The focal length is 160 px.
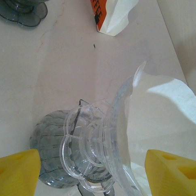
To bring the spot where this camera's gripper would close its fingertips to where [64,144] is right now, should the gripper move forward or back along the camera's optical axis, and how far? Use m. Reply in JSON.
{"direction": "forward", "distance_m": 0.064}

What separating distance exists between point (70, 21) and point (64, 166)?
0.958 ft

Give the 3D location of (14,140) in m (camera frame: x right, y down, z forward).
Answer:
(-0.113, 0.057, 0.211)

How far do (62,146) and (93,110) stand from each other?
52 mm

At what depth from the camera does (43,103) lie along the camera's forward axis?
25.1 centimetres

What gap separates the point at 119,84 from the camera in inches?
14.94

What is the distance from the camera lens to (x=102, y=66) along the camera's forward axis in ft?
1.18

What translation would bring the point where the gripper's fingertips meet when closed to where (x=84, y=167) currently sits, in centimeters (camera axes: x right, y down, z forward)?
(-1.1, 3.3, 6.3)

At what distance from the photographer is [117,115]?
98 millimetres

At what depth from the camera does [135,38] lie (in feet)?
1.58

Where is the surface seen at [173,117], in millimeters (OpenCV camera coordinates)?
(64, 16, 139)

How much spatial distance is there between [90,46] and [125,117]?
28.4 centimetres

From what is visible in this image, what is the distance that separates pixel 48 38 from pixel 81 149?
219mm

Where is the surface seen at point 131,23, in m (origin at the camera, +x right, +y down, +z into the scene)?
(0.103, -0.227, 0.491)

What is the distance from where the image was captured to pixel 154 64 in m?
0.51

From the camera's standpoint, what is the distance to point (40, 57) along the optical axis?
0.880 ft

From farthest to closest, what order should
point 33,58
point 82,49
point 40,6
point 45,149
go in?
point 82,49, point 40,6, point 33,58, point 45,149

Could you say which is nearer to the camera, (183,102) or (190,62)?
(183,102)

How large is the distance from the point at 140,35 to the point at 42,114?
0.41 m

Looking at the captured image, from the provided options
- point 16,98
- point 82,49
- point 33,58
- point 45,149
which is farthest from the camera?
point 82,49

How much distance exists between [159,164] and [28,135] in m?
0.20

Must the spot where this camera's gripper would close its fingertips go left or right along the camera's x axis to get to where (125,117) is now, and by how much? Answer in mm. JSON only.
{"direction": "right", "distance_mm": 19}

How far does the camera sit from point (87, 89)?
0.31m

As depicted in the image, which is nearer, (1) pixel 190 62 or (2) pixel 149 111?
(2) pixel 149 111

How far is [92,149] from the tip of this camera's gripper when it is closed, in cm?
6.1

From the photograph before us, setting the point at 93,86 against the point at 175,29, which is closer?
the point at 93,86

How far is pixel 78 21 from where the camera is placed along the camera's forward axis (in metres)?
0.35
